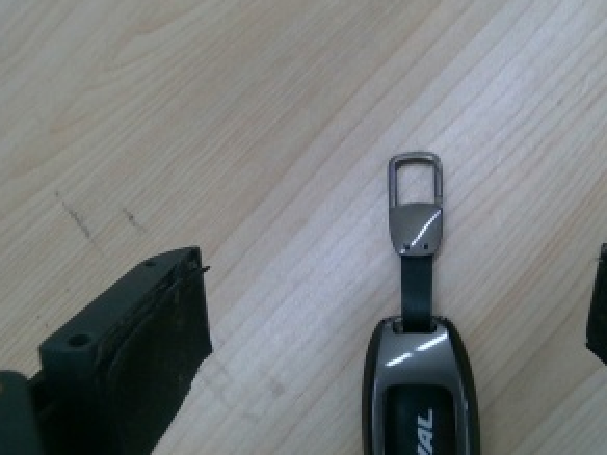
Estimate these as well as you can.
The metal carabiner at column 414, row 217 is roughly 0.8 inches across.
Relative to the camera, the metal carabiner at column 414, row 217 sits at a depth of 6.8 inches.
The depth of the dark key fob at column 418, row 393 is 6.3 inches.
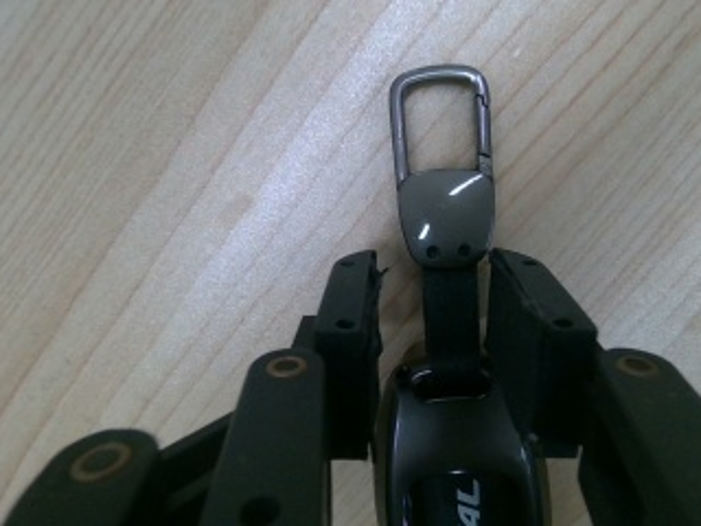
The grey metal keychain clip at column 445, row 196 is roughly 0.8 inches across.
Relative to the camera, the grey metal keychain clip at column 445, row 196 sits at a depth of 3.5 inches.
